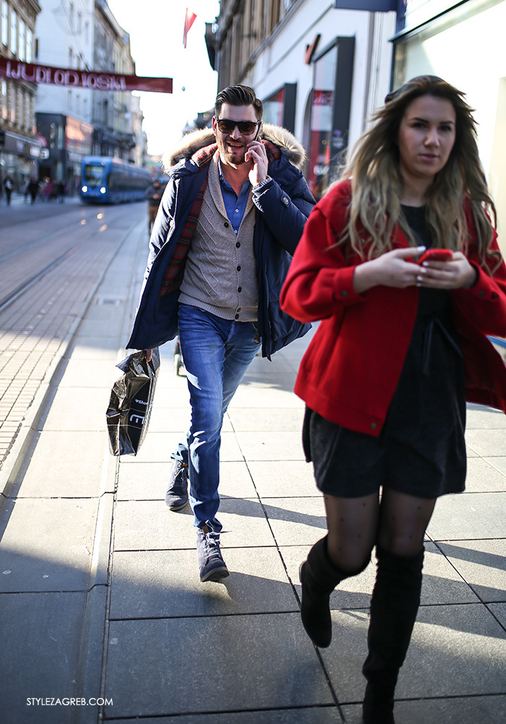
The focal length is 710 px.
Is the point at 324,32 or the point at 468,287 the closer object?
the point at 468,287

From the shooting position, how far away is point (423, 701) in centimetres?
234

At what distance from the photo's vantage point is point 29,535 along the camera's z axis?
3.37 metres

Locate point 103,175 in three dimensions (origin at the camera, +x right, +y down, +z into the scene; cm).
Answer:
(-926, -1154, 4375)

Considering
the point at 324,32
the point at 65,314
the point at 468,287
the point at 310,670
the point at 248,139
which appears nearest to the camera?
the point at 468,287

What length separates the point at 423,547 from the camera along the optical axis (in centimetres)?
217

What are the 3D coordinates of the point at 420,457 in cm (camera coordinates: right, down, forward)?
(49, 28, 206)

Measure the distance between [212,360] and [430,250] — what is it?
4.71 ft

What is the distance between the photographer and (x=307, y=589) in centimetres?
240

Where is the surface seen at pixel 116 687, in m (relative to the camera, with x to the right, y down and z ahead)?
(-0.45, 1.08, 2.35)

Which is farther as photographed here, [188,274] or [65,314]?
[65,314]

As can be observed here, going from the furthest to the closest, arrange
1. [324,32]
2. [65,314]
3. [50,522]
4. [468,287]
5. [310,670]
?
1. [324,32]
2. [65,314]
3. [50,522]
4. [310,670]
5. [468,287]

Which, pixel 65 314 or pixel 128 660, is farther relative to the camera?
pixel 65 314

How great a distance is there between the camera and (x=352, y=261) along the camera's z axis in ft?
6.84

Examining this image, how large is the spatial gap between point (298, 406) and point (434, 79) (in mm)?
3786

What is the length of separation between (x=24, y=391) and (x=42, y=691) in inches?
141

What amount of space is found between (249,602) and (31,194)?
143 ft

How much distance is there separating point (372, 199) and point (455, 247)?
275mm

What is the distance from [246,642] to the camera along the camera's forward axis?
8.57ft

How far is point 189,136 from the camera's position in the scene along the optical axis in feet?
10.6

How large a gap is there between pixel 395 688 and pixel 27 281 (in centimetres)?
1057

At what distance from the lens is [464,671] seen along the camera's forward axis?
2.48 meters

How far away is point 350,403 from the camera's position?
6.62ft
